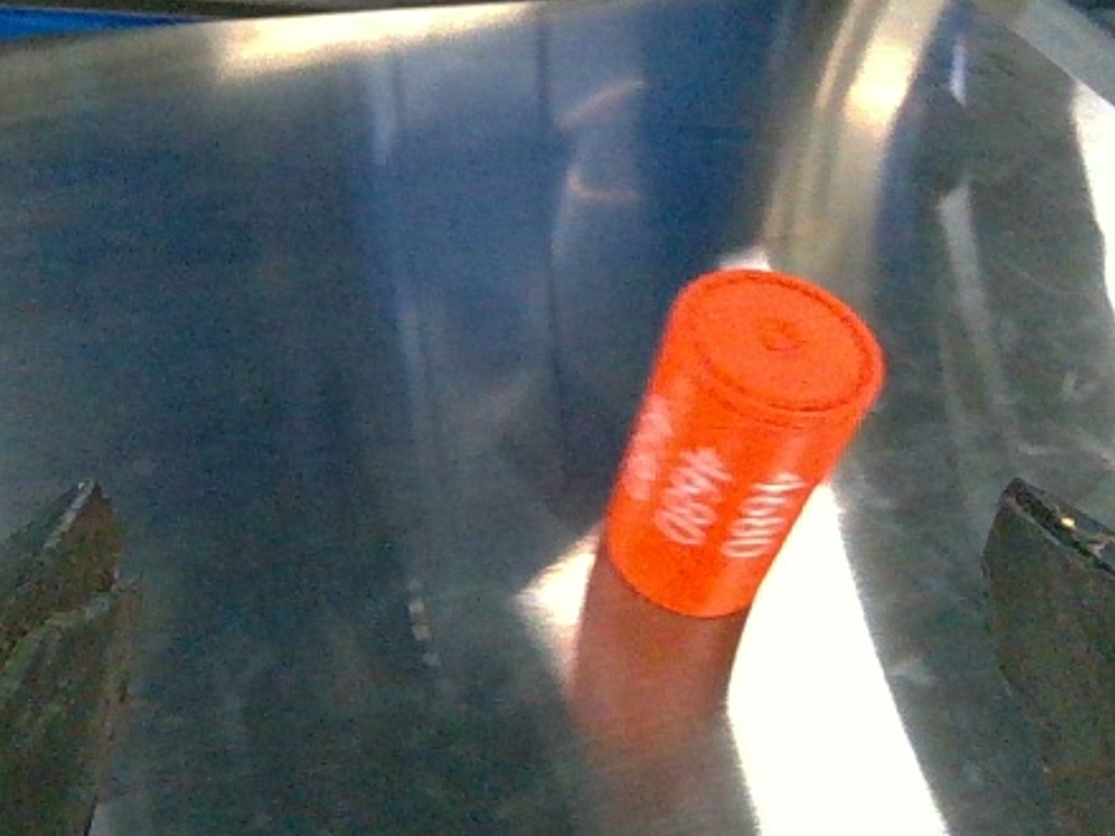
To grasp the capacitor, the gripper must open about 0.04 m.
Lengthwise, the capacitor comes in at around 0.09 m.
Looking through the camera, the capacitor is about 0.22 m away.
